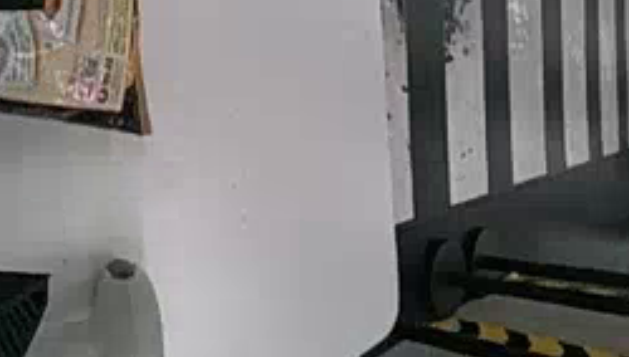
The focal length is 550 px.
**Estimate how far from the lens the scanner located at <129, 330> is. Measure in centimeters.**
~29.2 centimeters

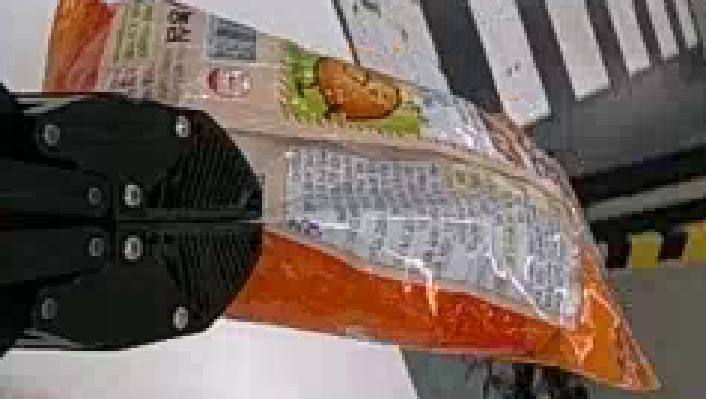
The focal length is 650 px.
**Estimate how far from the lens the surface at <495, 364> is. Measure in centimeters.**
~192.9 centimeters

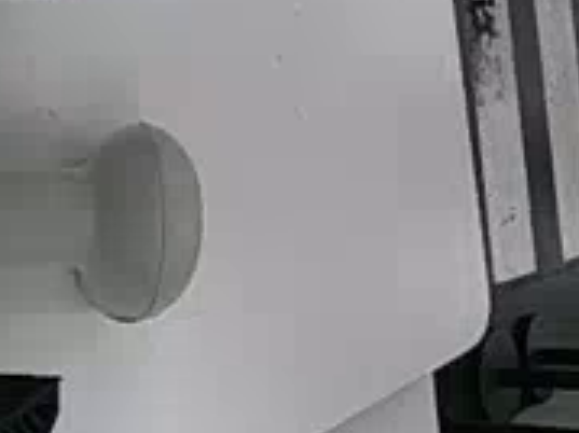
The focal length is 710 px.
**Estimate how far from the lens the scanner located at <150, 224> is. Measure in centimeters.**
~21.7 centimeters

